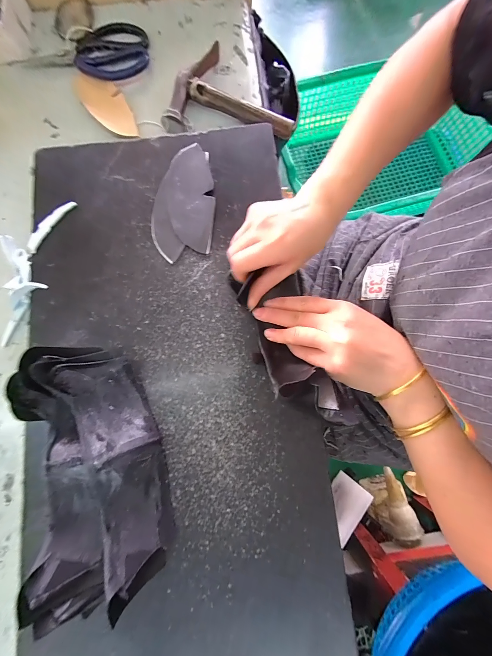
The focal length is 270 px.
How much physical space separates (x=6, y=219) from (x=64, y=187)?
0.103 m

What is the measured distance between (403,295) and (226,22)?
1.671 ft

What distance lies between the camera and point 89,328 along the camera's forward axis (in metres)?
0.297

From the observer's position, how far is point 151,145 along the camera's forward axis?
34.2 cm

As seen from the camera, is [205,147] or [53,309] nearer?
[53,309]

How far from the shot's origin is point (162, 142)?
0.343 metres

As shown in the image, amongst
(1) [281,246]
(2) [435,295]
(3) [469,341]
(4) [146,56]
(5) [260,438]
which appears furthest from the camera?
(4) [146,56]

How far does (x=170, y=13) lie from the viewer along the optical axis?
41.4 centimetres

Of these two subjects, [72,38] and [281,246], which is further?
[72,38]

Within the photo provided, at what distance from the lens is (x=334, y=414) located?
22.3 centimetres

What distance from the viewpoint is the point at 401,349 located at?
233 mm

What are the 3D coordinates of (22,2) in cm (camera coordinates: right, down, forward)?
(-33.0, -48.2, 40.2)

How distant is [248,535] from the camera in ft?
0.841

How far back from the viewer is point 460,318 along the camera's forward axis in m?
0.183

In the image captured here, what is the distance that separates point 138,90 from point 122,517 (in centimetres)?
52.9

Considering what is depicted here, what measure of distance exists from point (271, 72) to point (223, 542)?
675 mm

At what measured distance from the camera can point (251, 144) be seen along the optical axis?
1.123 feet

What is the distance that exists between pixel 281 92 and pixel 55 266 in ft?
1.549

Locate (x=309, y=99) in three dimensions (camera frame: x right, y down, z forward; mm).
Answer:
(152, -544, 647)

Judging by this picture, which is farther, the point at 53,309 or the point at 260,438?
the point at 53,309

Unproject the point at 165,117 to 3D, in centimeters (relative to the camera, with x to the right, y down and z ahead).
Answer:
(-10.7, -28.0, 36.1)

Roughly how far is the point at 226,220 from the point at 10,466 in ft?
1.204

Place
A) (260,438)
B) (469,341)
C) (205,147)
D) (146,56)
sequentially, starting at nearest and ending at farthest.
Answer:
(469,341)
(260,438)
(205,147)
(146,56)
